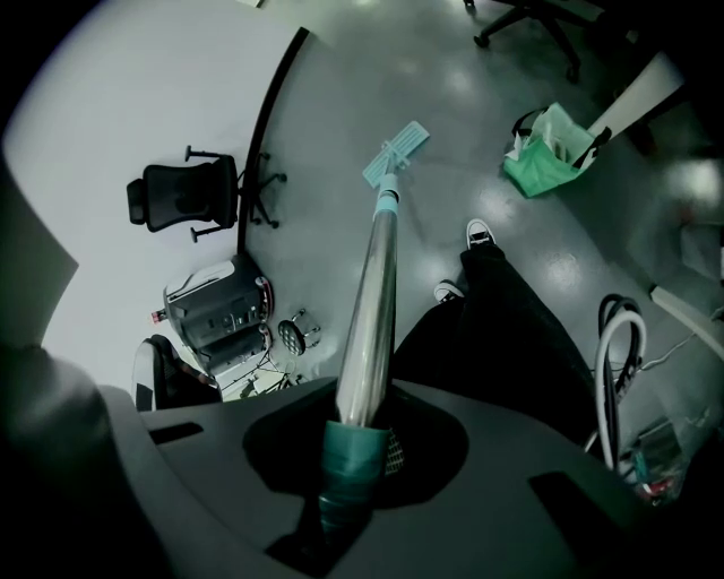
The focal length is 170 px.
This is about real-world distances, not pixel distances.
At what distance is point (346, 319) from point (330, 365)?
0.665 metres

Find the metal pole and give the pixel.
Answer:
(370, 318)

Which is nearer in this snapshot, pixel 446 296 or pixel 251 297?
pixel 446 296

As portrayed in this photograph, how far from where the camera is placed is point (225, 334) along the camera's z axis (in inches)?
61.13

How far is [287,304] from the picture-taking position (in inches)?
64.97

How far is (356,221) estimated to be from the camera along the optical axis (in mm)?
902

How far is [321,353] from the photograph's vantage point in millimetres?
1580

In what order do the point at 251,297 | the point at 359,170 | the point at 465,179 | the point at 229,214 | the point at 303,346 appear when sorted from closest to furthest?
the point at 465,179 < the point at 359,170 < the point at 229,214 < the point at 303,346 < the point at 251,297

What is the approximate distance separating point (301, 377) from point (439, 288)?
2.221 meters

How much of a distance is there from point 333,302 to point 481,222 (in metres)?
1.015

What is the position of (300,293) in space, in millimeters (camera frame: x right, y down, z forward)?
(-539, 28, 1450)

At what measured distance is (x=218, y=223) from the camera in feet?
3.517

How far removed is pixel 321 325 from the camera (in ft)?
4.637

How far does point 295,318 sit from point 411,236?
4.146 ft

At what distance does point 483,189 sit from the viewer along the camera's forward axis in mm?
526

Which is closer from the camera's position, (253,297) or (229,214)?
(229,214)

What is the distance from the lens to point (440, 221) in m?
0.666

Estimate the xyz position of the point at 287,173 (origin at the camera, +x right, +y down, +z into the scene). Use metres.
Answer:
(-0.564, -0.894, 1.097)
